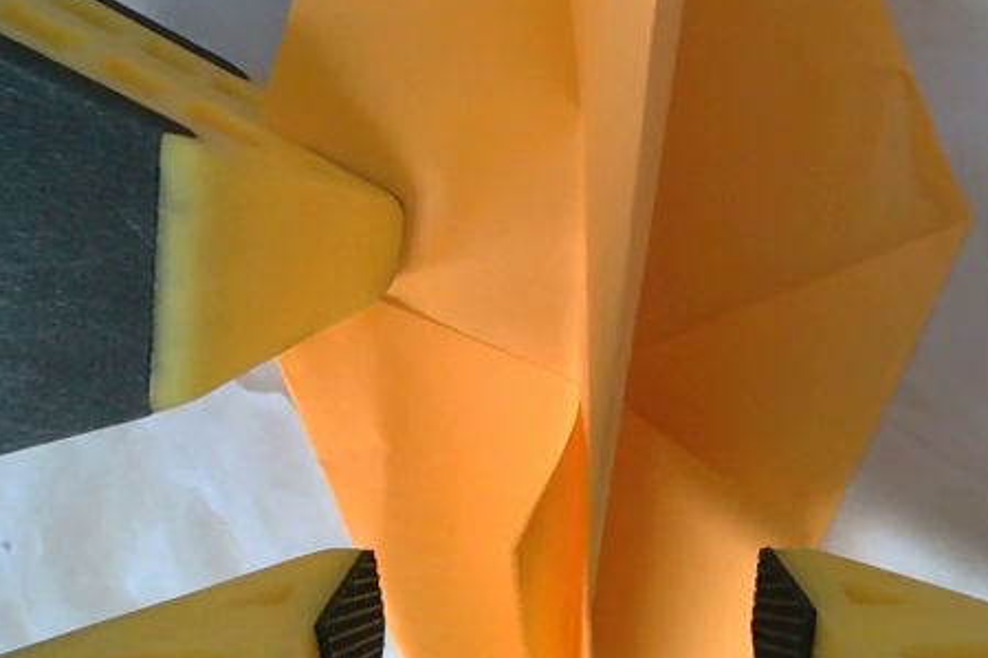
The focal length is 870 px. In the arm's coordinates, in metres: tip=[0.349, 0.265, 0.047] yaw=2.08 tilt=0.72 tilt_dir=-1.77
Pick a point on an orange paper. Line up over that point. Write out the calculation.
Orange paper: at (551, 531)
Going straight down, the gripper lands at: (693, 518)
Error right in the picture ~ -0.024 m
Error up in the picture ~ -0.006 m
Picture right, in the arm's axes = (cos(yaw), sin(yaw)) = (cos(2.08), sin(2.08)) = (-0.487, 0.873)
Picture up, in the arm's axes = (-sin(yaw), cos(yaw)) = (-0.873, -0.487)
Move = error right * picture right + error up * picture up = -0.024 * (-0.487, 0.873) + (-0.006) * (-0.873, -0.487) = (0.017, -0.018) m
New position = tip + move = (0.349, 0.265) + (0.017, -0.018) = (0.366, 0.247) m
Distance to move = sqrt(0.017**2 + (-0.018)**2) = 0.025 m
Lined up before moving (within 0.02 m)? 0.025 >= 0.02, so no
